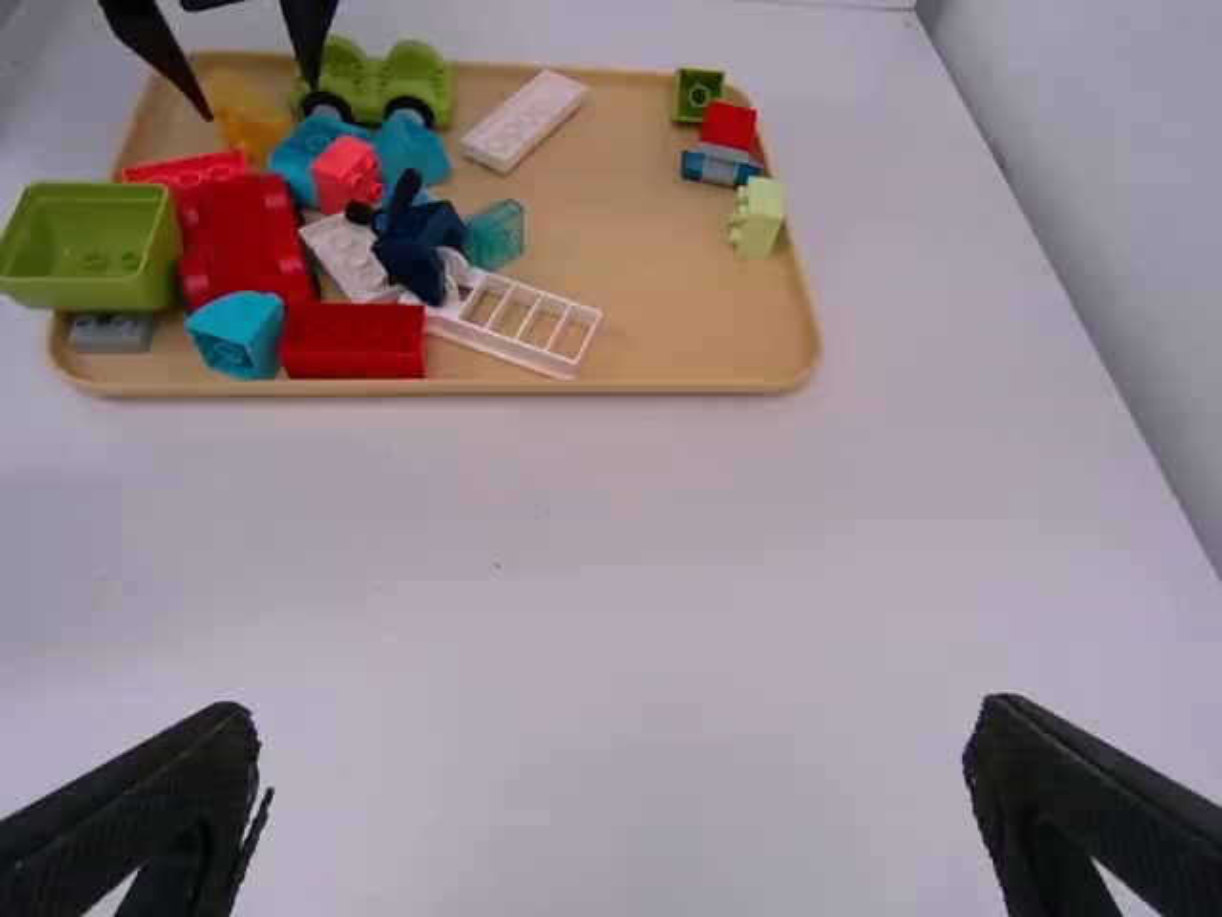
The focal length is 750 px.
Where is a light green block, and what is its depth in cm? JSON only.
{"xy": [757, 218], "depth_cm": 41.6}
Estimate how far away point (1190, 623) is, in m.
0.348
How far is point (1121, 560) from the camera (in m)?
0.362
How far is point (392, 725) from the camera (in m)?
0.286
